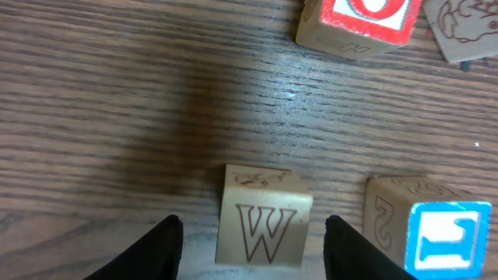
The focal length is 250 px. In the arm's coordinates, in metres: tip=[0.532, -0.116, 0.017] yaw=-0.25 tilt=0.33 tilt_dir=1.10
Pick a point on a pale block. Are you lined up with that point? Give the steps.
Pale block: at (267, 203)
Spot straight below the gripper: (247, 229)
Offset right in the image ≈ 0.006 m
Offset up in the image ≈ 0.014 m
Image right, in the arm's axes = (cos(yaw), sin(yaw)) = (cos(-0.25), sin(-0.25)) = (0.969, -0.247)
Image up, in the arm's axes = (-sin(yaw), cos(yaw)) = (0.247, 0.969)
Move = offset right × image right + offset up × image up = 0.006 × (0.969, -0.247) + 0.014 × (0.247, 0.969) = (0.009, 0.012) m
Goal = tip + move = (0.532, -0.116) + (0.009, 0.012) = (0.541, -0.104) m
Length of the move = √(0.009² + 0.012²) = 0.015 m
Lined up (within 0.02 m)? 0.015 < 0.02, so yes
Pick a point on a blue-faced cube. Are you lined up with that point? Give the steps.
Blue-faced cube: at (428, 221)
Spot straight below the gripper: (247, 229)
Offset right in the image ≈ 0.062 m
Offset up in the image ≈ 0.007 m
Image right, in the arm's axes = (cos(yaw), sin(yaw)) = (cos(-0.25), sin(-0.25)) = (0.969, -0.247)
Image up, in the arm's axes = (-sin(yaw), cos(yaw)) = (0.247, 0.969)
Move = offset right × image right + offset up × image up = 0.062 × (0.969, -0.247) + 0.007 × (0.247, 0.969) = (0.062, -0.009) m
Goal = tip + move = (0.532, -0.116) + (0.062, -0.009) = (0.594, -0.125) m
Length of the move = √(0.062² + (-0.009)²) = 0.063 m
Lined up (within 0.02 m)? 0.063 ≥ 0.02, so no
